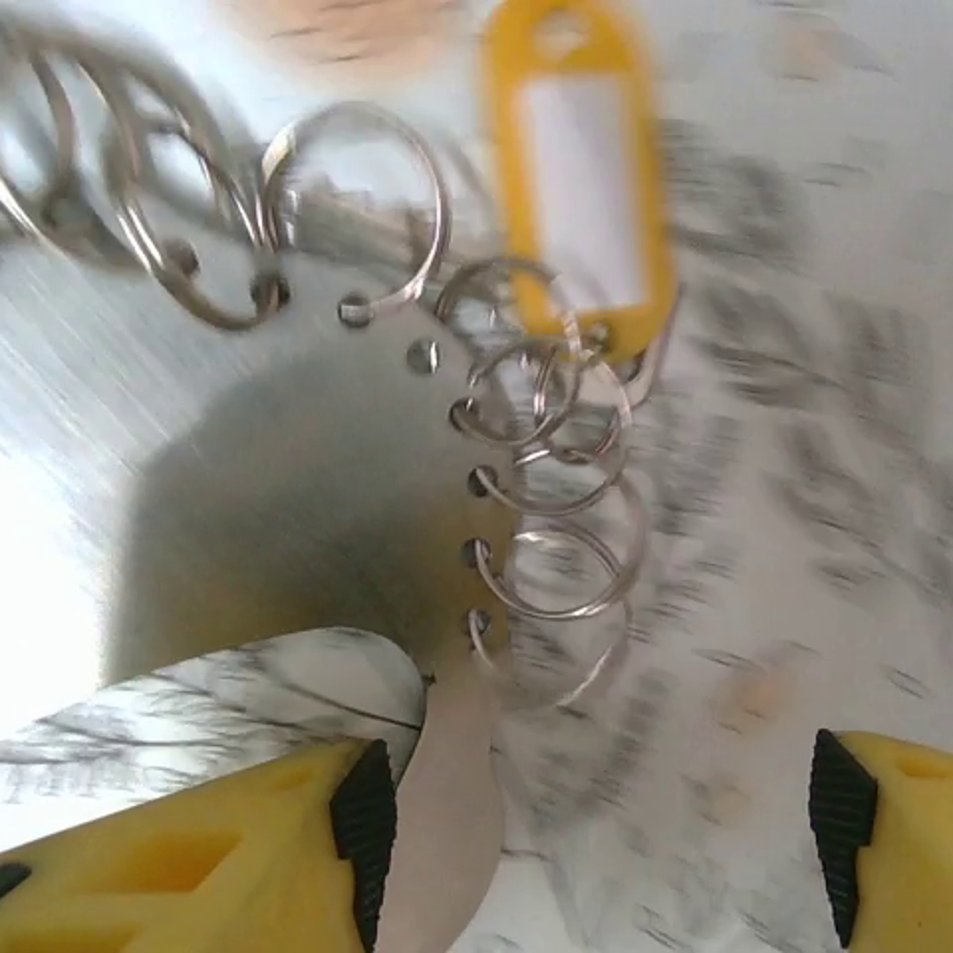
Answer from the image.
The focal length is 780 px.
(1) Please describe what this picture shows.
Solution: The picture shows a close view of a metal plate with holes along its edge, several of which hold metal rings, including one with a key tag attached, above a pale patterned surface, with two gripper fingers at the bottom.
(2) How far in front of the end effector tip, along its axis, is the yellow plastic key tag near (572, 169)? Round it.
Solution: 0.04 metres.
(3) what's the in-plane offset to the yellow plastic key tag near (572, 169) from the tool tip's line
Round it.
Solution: Left by 0.00 metres and up by 0.07 metres.
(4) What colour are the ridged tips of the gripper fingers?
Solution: The ridged tips of the gripper fingers are black.
